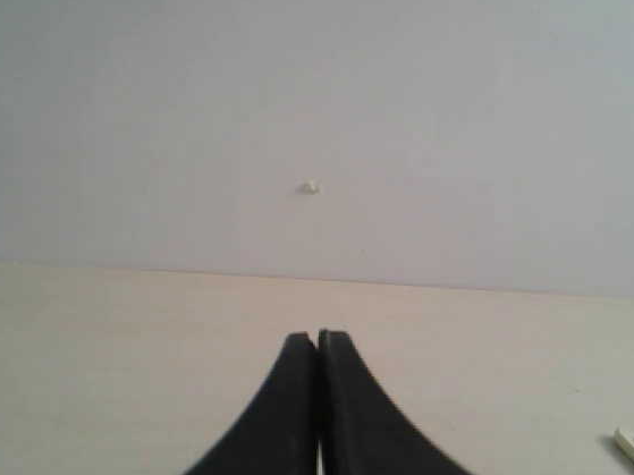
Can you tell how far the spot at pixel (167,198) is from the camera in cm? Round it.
66

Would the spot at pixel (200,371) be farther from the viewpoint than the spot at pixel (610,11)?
no

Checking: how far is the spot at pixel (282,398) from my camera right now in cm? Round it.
9

